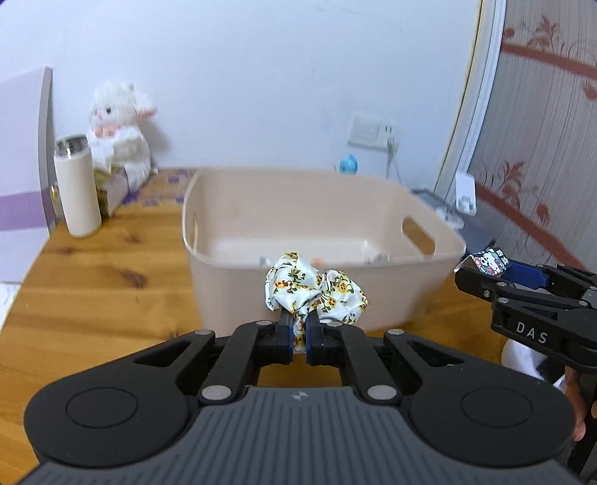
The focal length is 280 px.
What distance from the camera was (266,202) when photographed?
15.17 inches

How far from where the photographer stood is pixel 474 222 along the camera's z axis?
2.689 feet

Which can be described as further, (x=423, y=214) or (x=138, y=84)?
(x=138, y=84)

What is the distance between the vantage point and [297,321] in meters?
0.13

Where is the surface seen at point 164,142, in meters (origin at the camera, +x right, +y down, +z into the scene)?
(-0.319, -0.238, 0.584)

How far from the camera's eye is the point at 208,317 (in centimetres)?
23.5

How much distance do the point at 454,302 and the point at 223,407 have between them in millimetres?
414

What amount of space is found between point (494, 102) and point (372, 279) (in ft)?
2.85

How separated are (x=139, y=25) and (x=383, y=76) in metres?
0.62

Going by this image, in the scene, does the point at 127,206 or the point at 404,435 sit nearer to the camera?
the point at 404,435

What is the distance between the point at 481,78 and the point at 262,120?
29.01 inches

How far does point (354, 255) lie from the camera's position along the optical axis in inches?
16.97

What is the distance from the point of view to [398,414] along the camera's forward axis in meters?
0.05

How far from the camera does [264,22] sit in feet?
1.59

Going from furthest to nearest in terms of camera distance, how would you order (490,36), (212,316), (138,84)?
(490,36), (138,84), (212,316)

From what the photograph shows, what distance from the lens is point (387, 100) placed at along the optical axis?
2.228ft

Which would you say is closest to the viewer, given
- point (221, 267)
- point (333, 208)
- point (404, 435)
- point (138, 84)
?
point (404, 435)

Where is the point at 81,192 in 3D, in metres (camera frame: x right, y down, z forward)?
(-0.322, -0.074, 0.322)

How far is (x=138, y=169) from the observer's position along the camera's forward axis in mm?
497

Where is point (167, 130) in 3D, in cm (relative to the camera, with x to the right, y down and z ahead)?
(-30.7, -26.1, 56.9)

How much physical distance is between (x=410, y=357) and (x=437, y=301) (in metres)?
0.35

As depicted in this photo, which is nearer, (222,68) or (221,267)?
(221,267)

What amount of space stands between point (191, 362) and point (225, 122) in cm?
63.6
